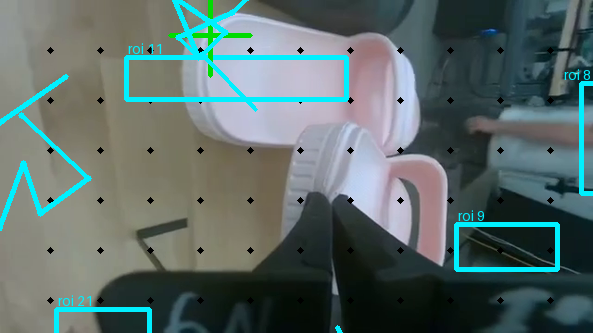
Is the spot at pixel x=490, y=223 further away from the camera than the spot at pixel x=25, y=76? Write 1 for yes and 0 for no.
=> 1
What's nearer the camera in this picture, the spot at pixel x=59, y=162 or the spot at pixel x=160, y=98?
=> spot at pixel x=59, y=162
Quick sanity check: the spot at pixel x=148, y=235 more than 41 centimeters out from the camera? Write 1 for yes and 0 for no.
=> 0
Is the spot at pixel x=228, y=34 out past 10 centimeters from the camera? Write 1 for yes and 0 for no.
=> 1
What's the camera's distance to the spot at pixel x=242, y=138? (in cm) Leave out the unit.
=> 20.4
